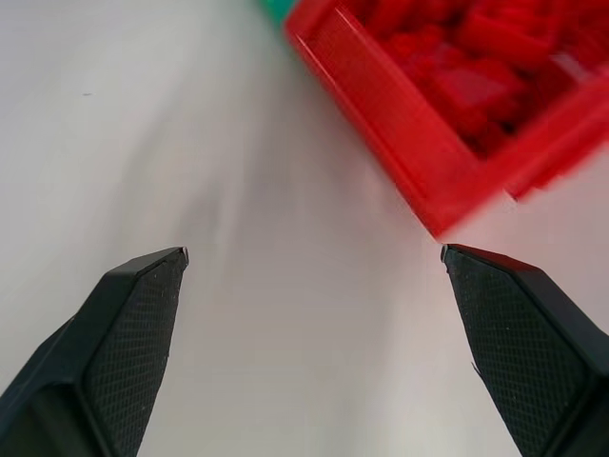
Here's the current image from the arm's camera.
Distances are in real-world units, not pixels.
Question: how far the point at (366, 51) from the point at (510, 104)
Answer: The distance is about 58 mm.

Question: Determine the distance from the point at (527, 186) to the point at (382, 326).
Answer: 68 mm

Question: nearer the camera? the point at (240, 163) or the point at (366, 51)
Answer: The point at (366, 51), by the look of it.

